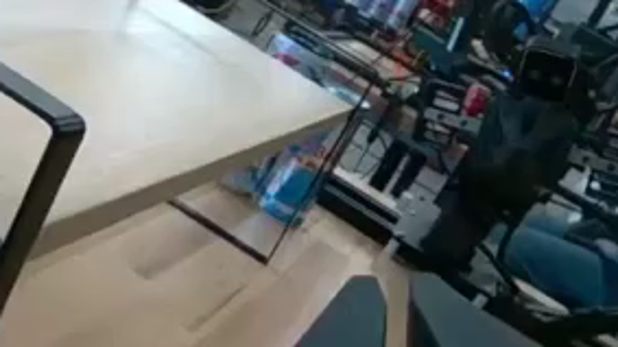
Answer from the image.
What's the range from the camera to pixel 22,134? 0.221 metres, roughly.
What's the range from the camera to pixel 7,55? 0.272 metres, roughly.
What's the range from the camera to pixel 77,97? 0.273 metres, roughly.
